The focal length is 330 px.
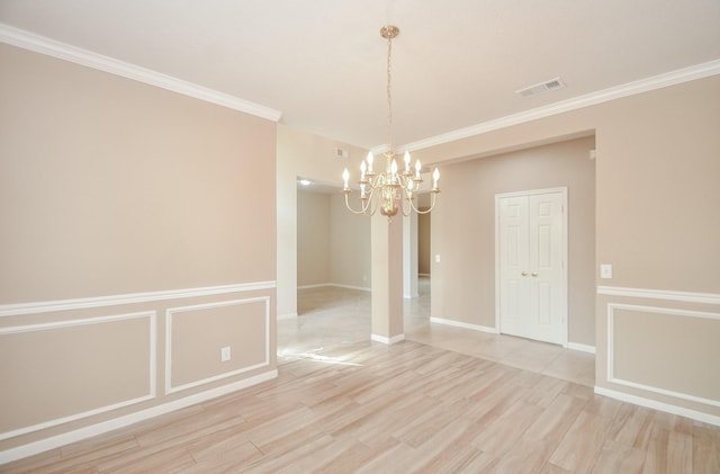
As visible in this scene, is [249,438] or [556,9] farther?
[249,438]

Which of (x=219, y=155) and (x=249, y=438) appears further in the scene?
(x=219, y=155)

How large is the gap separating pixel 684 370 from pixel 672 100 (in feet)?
7.51

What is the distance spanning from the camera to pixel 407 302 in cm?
818

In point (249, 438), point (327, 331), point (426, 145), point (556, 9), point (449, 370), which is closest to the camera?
point (556, 9)

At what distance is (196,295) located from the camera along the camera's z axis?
3059 mm

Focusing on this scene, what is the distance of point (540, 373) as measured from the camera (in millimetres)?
3709

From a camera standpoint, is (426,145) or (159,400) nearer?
(159,400)

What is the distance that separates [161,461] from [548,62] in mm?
4045

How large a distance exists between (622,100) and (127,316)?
472 centimetres

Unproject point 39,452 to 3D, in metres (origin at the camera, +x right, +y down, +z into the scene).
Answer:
(-2.20, 1.48, 2.29)

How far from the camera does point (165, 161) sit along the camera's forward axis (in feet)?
9.52

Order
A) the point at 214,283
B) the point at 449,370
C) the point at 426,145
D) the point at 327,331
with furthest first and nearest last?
the point at 327,331 → the point at 426,145 → the point at 449,370 → the point at 214,283

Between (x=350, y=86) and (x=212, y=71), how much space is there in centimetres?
118

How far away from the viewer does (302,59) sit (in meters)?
2.60

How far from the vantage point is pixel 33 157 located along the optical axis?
232 cm

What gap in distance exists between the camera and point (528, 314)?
495cm

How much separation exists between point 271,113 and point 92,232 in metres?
1.99

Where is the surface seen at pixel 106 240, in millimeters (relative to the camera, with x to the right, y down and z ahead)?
(-1976, 26, 2594)

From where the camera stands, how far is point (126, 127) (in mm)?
2697

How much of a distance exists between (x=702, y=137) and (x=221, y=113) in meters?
4.21

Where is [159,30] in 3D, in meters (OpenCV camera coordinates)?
(-1.36, -1.39, 2.25)

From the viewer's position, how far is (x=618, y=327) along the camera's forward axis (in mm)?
3107
